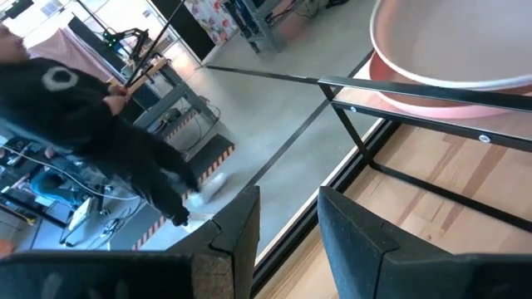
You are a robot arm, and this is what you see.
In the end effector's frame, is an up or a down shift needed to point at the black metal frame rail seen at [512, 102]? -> up
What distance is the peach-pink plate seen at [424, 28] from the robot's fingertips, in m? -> 0.260 m
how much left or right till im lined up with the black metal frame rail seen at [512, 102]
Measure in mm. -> right by 139 mm
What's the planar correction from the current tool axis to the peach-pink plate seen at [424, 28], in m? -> right by 0.147 m; up by 0.080 m
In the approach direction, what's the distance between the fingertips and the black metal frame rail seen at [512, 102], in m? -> 0.067 m
